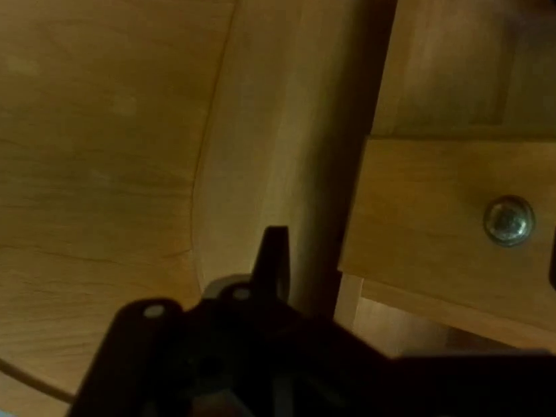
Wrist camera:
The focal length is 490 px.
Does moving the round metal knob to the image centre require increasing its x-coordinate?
no

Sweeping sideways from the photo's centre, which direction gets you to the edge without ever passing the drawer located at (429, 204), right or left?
left

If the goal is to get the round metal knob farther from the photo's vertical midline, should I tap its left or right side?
left

